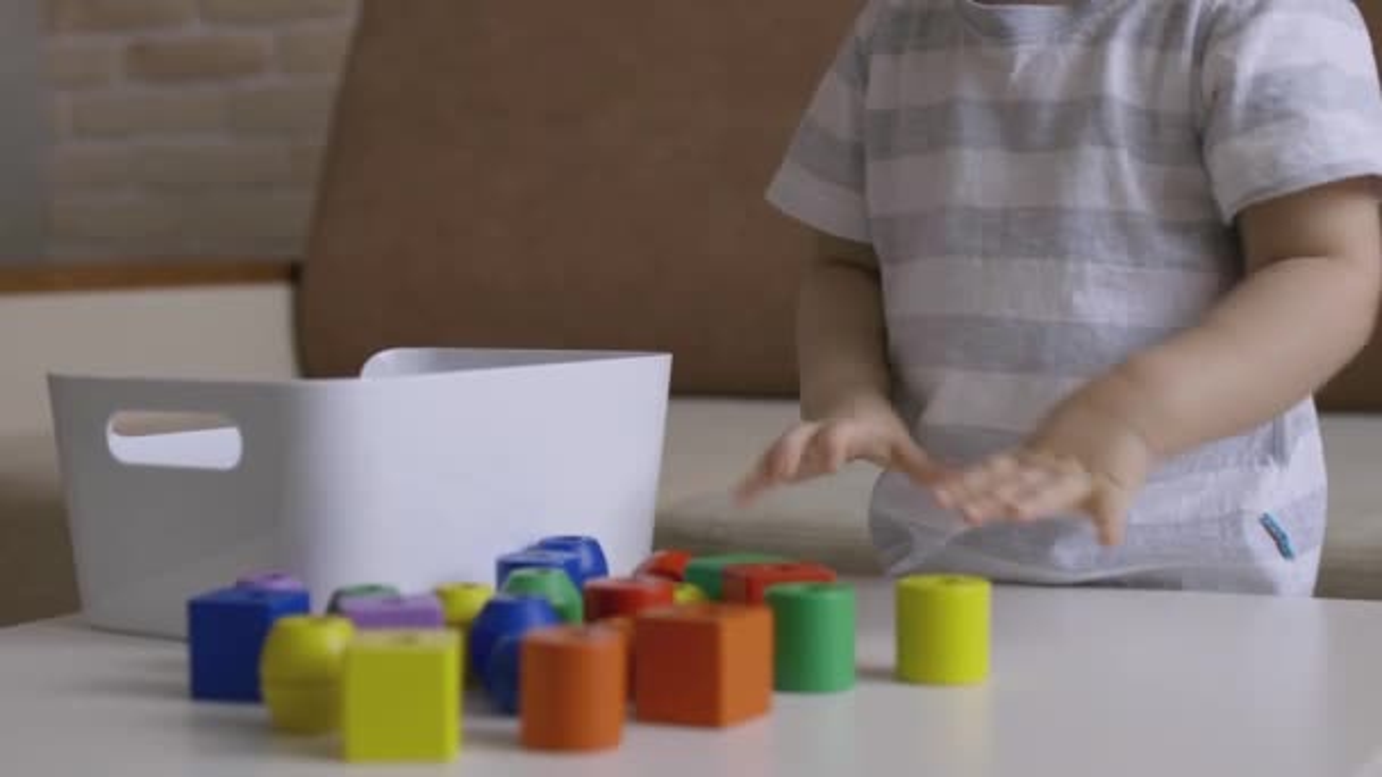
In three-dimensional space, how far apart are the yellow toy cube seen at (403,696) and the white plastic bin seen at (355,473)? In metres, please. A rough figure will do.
Around 0.2 meters.
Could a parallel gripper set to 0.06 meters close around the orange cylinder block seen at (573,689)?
Yep.
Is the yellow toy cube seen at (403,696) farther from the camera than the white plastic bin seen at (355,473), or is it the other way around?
The white plastic bin.
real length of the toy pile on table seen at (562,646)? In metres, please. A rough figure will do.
Around 0.3 meters.
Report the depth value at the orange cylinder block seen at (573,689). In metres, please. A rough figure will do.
Around 1.2 meters.
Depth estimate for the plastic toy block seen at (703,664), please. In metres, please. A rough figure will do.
Around 1.2 meters.
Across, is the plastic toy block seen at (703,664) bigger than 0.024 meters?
Yep.
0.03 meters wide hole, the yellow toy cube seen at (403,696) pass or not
Nope.
